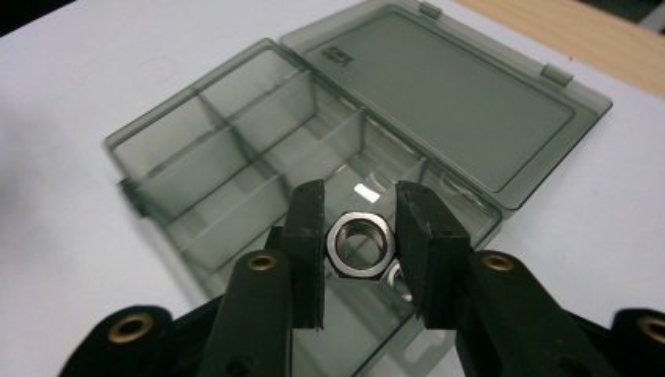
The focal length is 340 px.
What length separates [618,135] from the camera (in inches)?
8.81

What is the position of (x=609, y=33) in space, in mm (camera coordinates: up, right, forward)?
(128, 231, 282)

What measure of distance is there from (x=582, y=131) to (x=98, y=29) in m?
0.429

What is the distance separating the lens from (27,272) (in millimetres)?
214

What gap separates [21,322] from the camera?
0.199 metres

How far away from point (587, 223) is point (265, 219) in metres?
0.189

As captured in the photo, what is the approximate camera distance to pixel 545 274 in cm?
18.7

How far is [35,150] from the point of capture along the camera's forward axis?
0.864 feet

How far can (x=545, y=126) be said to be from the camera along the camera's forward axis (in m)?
0.226

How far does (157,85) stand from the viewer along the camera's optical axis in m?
0.288

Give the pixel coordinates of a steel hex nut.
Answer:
(359, 244)

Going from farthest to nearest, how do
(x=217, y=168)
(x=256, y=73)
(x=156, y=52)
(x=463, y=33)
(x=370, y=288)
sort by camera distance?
(x=156, y=52), (x=463, y=33), (x=256, y=73), (x=217, y=168), (x=370, y=288)

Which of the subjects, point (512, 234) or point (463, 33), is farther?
point (463, 33)

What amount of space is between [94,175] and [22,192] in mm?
52

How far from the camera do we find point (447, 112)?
0.239 meters

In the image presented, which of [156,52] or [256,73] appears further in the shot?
[156,52]

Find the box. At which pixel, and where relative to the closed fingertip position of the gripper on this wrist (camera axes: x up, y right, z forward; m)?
[236,172], offset (0.017, -0.074, 0.121)

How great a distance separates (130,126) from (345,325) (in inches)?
6.96

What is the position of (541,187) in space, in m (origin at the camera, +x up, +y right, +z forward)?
(0.000, 0.131, 0.212)
